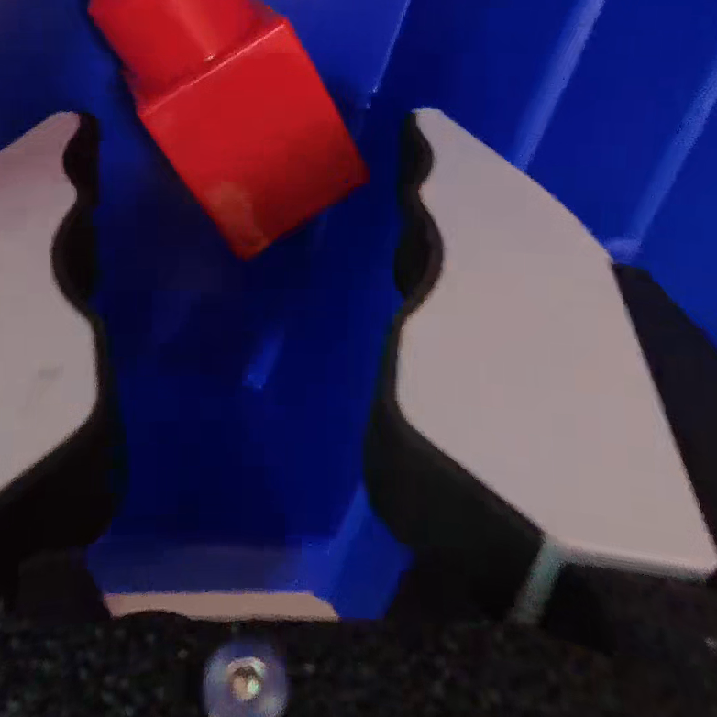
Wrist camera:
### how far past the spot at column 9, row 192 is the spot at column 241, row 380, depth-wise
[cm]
about 11 cm

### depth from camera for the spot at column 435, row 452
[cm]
about 7 cm

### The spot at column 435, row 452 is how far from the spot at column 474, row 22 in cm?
about 10 cm

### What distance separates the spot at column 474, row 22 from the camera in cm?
about 14 cm

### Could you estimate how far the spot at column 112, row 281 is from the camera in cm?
about 17 cm

